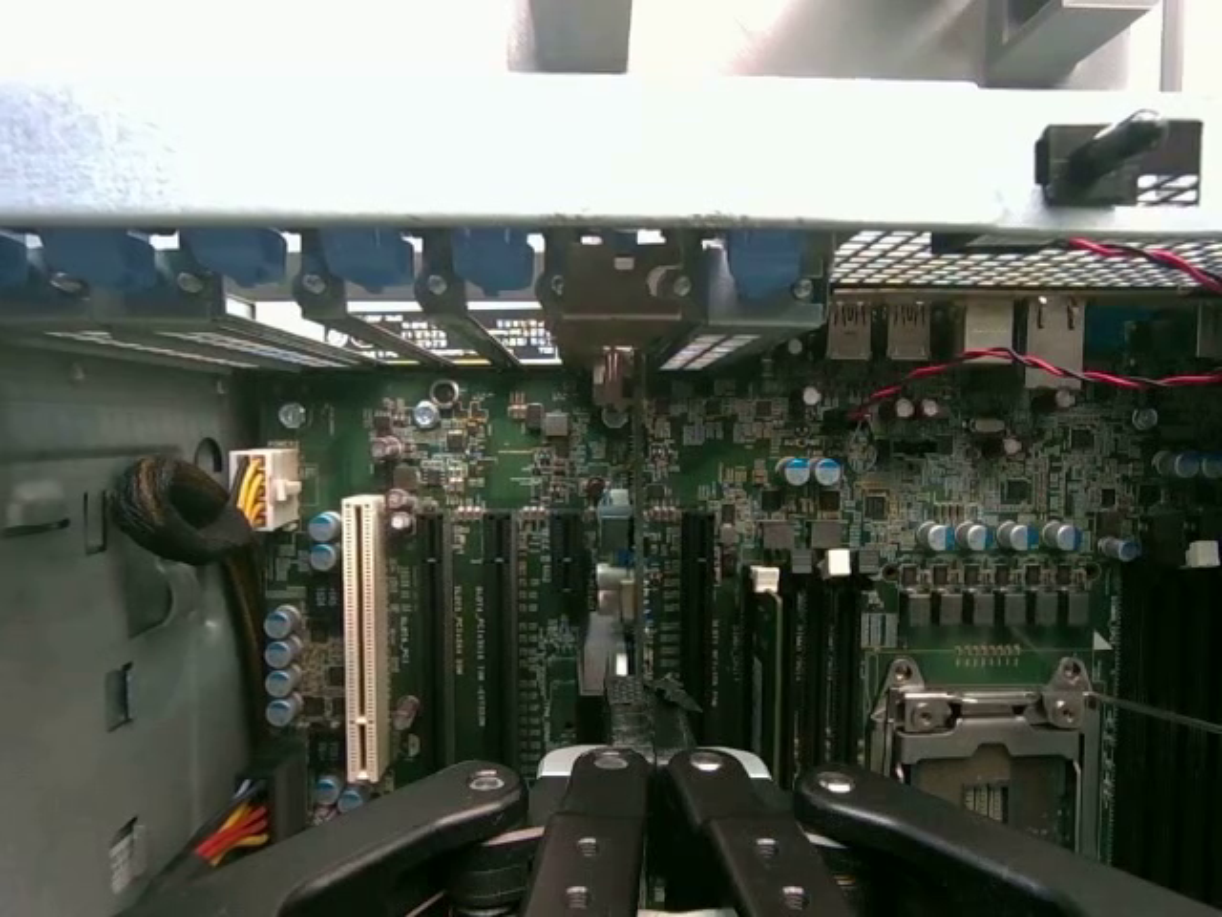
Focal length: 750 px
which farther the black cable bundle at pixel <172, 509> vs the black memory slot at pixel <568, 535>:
The black memory slot.
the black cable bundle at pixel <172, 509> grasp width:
29 millimetres.
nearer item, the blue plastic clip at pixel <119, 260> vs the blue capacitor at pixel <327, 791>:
The blue plastic clip.
